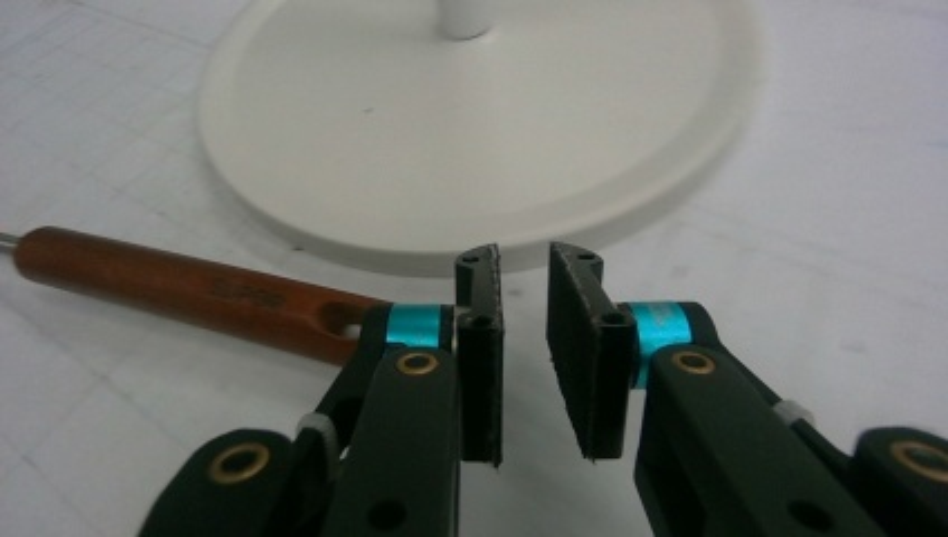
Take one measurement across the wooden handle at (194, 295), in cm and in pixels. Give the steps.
Physical size ≈ 1.6 cm
Opposite edges: (189, 321), (203, 260)
Apparent size = √((203 − 189)² + (321 − 260)²) = 63 px
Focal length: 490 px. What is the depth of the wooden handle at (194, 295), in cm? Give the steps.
Depth = focal length × physical size / apparent size = 490 × 1.6 / 63 = 12.4 cm
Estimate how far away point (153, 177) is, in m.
0.176
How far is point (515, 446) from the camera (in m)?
0.111
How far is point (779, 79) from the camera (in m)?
0.168
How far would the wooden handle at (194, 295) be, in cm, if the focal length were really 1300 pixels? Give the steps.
Depth = focal length × physical size / apparent size = 1300 × 1.6 / 63 = 33.0 cm
